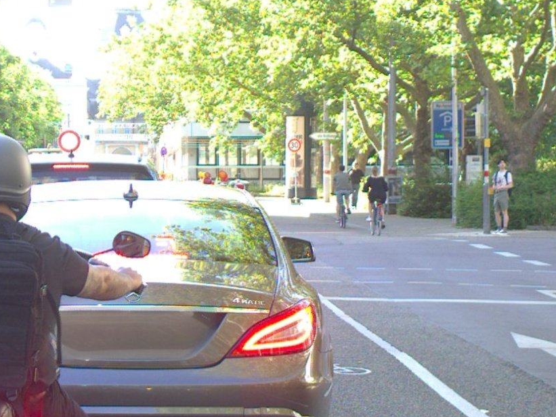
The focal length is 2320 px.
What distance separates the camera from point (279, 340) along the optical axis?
10112 millimetres

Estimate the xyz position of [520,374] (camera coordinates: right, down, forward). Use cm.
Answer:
(182, 124, 1763)

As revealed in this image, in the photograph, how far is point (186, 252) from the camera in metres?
10.2

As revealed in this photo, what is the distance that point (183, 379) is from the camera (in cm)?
995

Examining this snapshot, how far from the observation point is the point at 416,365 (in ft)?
59.5

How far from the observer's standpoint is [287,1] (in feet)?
260

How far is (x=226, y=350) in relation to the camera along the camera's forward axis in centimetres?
993

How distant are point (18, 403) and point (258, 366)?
9.63ft

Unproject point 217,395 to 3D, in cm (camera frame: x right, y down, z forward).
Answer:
(-26, 79, 990)

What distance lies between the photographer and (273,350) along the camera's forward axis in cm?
999

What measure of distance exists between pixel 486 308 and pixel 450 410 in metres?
11.1

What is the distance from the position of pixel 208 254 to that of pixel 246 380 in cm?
109

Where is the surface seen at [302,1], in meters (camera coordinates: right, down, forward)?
(0.78, -6.64, 74.74)

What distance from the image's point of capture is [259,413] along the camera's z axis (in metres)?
9.92

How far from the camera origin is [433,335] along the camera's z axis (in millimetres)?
21325
